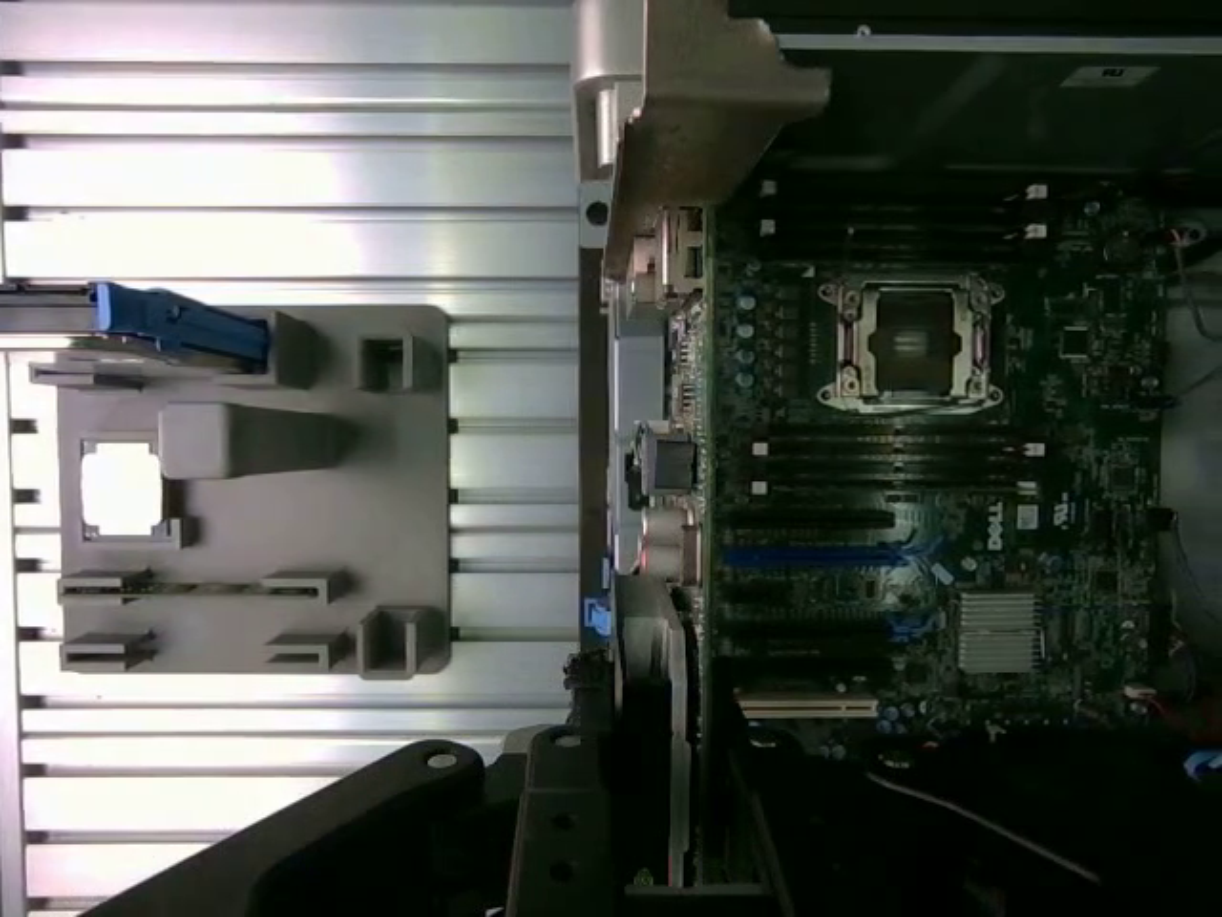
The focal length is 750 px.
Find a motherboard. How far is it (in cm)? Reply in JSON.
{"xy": [919, 400], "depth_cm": 40.8}
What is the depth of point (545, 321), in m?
0.425
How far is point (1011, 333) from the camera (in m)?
0.409
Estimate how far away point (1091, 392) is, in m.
0.412
